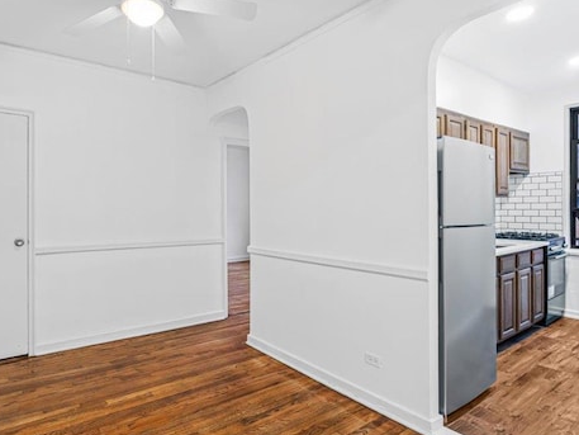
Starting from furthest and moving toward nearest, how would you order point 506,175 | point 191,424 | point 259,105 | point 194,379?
point 506,175
point 259,105
point 194,379
point 191,424

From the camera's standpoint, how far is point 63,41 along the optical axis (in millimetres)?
3052

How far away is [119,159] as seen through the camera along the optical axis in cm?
378

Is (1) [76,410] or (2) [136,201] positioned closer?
(1) [76,410]

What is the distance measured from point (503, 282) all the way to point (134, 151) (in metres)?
3.67

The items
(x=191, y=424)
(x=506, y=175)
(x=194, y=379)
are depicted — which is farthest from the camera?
(x=506, y=175)

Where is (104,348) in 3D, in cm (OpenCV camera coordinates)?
(-174, 122, 356)

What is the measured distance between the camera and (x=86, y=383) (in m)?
2.84

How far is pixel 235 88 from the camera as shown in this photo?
3966 mm

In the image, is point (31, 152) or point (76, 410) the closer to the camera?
point (76, 410)

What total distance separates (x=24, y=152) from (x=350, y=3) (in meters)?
2.94

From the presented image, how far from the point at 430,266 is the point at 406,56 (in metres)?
1.28

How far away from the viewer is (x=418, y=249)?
245cm

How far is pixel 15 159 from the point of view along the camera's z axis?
3.17 m

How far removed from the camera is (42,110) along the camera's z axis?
331 centimetres

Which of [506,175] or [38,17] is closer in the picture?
[38,17]

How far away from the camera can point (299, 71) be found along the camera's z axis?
3.21 metres

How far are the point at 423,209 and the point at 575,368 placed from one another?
7.09 feet

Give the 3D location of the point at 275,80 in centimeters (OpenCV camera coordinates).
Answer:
(-13, -122, 345)

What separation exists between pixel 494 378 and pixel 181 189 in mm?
3275

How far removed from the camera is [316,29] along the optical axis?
3.01m

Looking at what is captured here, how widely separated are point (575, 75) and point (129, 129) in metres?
4.80

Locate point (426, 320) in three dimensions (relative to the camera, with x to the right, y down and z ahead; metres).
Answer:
(0.79, 0.60, 2.42)
